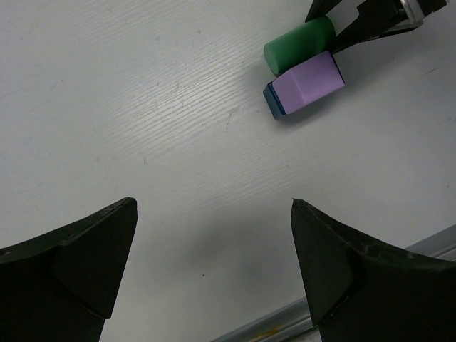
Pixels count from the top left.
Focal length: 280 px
Operator: If the gripper was sweeping rightward in the camera view to line up with the mint green cylinder at column 309, row 39 and stopped now, which describes its error, stopped short or overshot?
Robot: stopped short
Operator: Does dragging the mint green cylinder at column 309, row 39 leftward take it away from the middle of the image?
Robot: no
Operator: Which side edge, left or right, could the lilac block at column 312, row 80 reach with the shorter sideways trip?
Robot: right
Operator: Turning the photo upside down by spinning it 180 degrees, on which side would the lilac block at column 312, row 80 appear, right or left?
Robot: left
